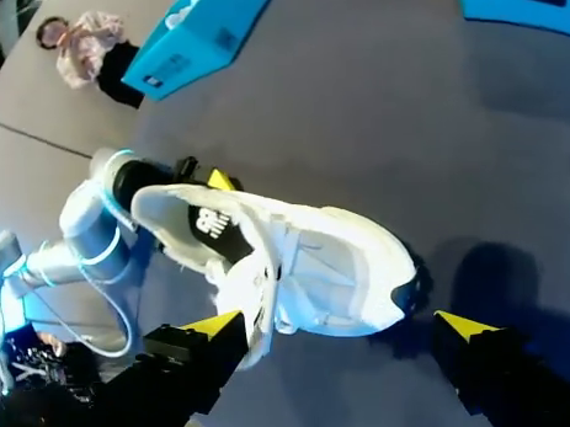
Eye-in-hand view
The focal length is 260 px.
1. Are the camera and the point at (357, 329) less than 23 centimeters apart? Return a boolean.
True
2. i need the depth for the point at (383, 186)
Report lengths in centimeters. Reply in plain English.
Approximately 21.9 centimeters.
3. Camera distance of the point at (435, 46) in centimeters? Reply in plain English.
Depth: 20.9 centimeters.
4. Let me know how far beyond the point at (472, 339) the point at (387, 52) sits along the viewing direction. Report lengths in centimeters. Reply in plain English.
It's 17.9 centimeters farther away.
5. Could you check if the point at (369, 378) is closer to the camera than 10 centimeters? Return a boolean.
False
